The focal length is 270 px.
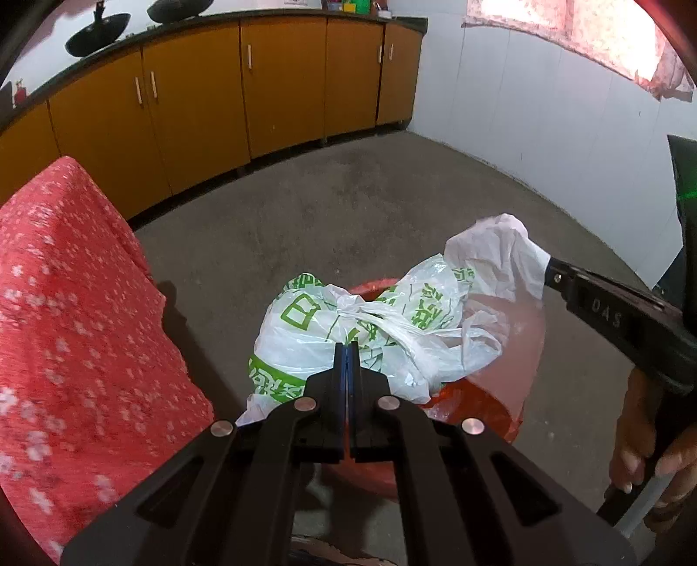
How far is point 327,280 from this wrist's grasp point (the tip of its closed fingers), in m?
0.592

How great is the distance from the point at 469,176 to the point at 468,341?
134.1cm

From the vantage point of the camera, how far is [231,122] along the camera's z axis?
867 mm

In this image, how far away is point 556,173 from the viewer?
1.053m

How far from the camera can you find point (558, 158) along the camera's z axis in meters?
0.993

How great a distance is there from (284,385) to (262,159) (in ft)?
4.407

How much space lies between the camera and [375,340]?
130mm

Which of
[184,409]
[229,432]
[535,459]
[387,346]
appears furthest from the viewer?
[535,459]

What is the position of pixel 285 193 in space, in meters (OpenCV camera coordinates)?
(-0.248, -0.355, 0.996)

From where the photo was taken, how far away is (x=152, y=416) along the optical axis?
0.150 m

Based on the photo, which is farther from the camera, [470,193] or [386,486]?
[470,193]

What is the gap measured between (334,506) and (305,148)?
148.8 centimetres

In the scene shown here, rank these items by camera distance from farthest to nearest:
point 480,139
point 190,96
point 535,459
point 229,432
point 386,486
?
point 480,139, point 190,96, point 535,459, point 386,486, point 229,432

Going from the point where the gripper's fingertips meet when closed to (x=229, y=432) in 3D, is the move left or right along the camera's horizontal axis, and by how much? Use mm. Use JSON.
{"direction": "left", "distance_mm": 33}

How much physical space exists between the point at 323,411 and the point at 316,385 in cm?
1.4

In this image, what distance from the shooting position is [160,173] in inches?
31.17

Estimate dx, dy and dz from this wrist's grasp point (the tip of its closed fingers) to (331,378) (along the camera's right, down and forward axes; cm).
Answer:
(-0.6, 0.0, -3.5)

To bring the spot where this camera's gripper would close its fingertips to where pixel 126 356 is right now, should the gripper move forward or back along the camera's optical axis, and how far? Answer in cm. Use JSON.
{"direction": "forward", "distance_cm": 3.6}

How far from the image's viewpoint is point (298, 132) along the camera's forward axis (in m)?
1.122

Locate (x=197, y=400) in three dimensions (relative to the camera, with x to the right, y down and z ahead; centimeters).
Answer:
(-20.2, 15.7, 29.4)

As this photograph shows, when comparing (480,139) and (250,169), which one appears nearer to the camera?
(250,169)

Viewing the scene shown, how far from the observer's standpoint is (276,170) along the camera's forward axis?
1.132 meters

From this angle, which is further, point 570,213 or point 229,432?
point 570,213

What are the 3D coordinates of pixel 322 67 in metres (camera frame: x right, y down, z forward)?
(-0.118, -0.998, 0.939)

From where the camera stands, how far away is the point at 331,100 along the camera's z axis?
43.61 inches

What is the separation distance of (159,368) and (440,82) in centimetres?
185.5

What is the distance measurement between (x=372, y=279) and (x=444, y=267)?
1.787 ft
